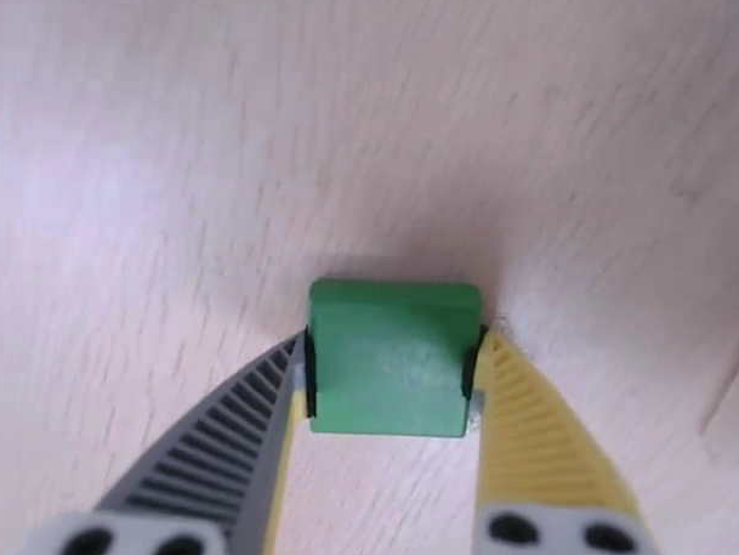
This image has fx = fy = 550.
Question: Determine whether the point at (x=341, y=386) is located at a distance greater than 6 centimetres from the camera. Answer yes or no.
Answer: yes

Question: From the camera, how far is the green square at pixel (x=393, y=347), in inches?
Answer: Somewhere near 4.6 inches.

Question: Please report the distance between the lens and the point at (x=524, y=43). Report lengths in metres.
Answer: Somewhere near 0.089 metres.

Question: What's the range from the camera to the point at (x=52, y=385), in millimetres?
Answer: Roughly 118 millimetres from the viewpoint.

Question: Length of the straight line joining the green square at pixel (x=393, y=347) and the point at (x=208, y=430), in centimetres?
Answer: Somewhere around 4.1 centimetres.

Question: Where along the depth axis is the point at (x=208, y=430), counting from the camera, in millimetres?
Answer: The depth is 94 millimetres.

